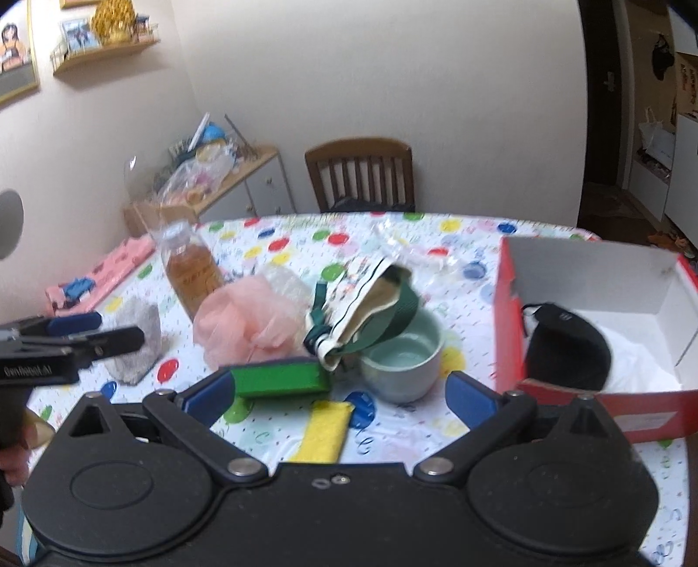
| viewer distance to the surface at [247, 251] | 649 millimeters |
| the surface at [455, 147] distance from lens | 1092 millimeters |
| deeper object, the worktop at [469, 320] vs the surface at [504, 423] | the worktop at [469, 320] |
